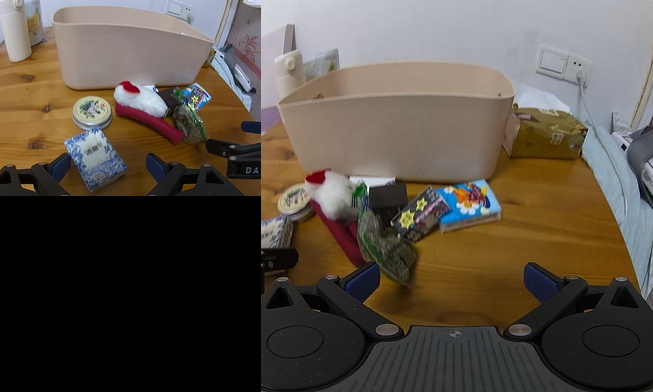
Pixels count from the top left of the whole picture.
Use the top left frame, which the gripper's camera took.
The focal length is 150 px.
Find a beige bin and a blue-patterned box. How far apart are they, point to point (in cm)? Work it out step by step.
Beige bin: pixel (129, 49), depth ≈ 18.7 cm
Blue-patterned box: pixel (95, 158), depth ≈ 15.1 cm
Offset across the image ≈ 14.1 cm
Depth offset = 18.7 − 15.1 = 3.6 cm
Distance = √(offset across the image² + depth offset²) = √(14.1² + 3.6²) = 14.6 cm
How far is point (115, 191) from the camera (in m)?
0.151
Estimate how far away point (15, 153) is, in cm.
16.5
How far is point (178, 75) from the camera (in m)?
0.248
